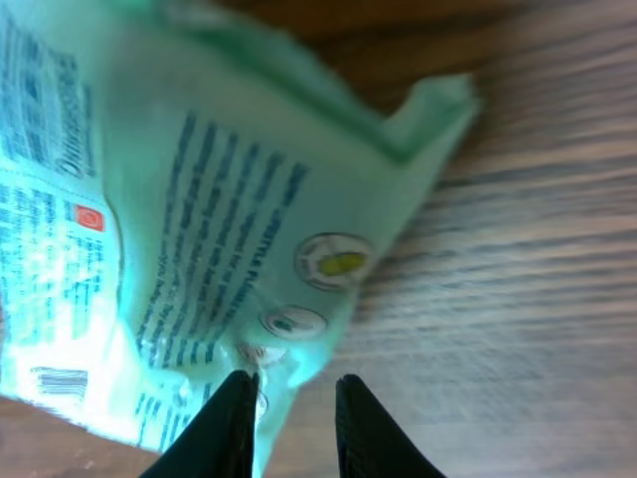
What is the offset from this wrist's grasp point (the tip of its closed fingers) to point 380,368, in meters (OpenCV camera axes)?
(0.021, -0.001, 0.019)

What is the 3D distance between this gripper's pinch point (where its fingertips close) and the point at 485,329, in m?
0.047

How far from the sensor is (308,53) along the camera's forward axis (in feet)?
0.254

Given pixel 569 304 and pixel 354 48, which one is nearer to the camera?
pixel 354 48

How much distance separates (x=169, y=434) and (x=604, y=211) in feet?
0.363

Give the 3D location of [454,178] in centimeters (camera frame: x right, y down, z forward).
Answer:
(2.7, -1.2, 8.6)

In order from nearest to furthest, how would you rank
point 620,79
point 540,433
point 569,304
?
1. point 620,79
2. point 569,304
3. point 540,433

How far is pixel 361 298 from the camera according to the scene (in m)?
0.103

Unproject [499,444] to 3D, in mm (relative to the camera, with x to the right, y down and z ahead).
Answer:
(51, 58, 123)

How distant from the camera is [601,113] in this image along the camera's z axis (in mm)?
77

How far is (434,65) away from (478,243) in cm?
3.8

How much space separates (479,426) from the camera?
120 mm

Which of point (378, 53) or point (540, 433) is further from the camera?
point (540, 433)

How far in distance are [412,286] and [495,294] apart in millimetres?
18

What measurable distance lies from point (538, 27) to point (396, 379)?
8.5 cm

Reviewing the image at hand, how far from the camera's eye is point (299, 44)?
0.077 metres

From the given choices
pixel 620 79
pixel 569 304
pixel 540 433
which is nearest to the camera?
pixel 620 79

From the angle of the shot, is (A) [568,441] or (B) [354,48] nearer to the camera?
(B) [354,48]

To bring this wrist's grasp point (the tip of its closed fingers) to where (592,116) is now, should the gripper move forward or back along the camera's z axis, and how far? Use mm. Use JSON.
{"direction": "back", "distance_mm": 17}

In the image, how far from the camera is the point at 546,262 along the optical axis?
9.3 centimetres

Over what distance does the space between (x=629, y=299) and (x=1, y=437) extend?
8.08 inches

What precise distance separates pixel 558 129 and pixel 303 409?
0.096m

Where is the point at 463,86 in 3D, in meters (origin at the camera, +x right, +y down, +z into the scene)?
(0.026, -0.027, 0.077)

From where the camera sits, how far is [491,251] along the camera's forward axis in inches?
3.67

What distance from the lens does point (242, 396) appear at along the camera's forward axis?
80mm

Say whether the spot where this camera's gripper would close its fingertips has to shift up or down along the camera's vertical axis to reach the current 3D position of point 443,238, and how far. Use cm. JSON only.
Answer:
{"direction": "up", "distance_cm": 3.5}

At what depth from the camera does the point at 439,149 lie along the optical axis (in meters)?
0.080
